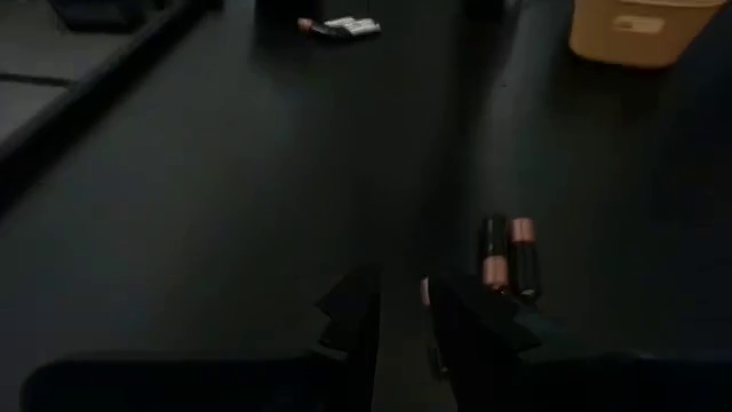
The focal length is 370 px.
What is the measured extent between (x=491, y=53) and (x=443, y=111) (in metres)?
0.103

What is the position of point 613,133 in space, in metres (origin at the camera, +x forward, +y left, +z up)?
(0.284, -0.189, 0.059)

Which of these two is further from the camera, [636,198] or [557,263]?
[636,198]

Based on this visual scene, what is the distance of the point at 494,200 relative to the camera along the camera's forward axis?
0.252 metres

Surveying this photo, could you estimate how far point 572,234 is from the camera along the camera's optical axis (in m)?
0.232

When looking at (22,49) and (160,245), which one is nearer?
(160,245)

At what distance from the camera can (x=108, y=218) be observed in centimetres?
26.8

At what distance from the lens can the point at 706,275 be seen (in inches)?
8.22

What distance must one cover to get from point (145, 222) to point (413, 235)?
0.189 meters

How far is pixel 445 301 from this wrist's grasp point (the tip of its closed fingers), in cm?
2.2

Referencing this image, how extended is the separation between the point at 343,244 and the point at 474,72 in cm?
21.5

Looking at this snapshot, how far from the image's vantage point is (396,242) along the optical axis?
23.8 centimetres

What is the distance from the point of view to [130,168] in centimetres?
29.8

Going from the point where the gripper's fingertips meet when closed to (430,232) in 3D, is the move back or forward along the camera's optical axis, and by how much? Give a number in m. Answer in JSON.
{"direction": "forward", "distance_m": 0.130}

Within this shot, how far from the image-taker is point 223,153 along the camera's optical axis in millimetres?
301

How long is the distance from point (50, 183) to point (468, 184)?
1.072ft

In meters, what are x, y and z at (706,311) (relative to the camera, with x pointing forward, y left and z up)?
(0.197, -0.181, -0.055)

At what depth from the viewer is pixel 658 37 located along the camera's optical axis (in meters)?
0.301

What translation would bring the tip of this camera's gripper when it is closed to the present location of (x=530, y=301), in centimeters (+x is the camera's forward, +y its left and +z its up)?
(9.3, -7.9, -3.2)

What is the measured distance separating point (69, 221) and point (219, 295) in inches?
5.62

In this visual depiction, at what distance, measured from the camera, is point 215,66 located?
15.11 inches

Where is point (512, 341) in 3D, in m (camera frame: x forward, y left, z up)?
(0.060, -0.024, -0.022)

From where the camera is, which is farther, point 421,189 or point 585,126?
point 585,126

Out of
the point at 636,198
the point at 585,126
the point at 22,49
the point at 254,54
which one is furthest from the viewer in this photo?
the point at 22,49

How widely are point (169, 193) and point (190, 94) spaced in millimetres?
129

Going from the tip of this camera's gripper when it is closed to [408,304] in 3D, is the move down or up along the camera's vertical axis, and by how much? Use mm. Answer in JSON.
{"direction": "down", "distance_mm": 35}

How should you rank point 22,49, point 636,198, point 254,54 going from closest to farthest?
point 636,198 < point 254,54 < point 22,49
